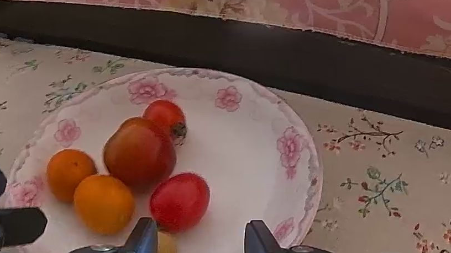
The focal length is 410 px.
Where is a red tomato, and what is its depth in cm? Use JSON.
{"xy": [178, 202], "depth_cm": 21.7}
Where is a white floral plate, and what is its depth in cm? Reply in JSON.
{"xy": [255, 155], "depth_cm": 25.7}
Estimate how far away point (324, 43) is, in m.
0.281
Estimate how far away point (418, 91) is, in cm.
26.7
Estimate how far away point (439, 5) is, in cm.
22.6
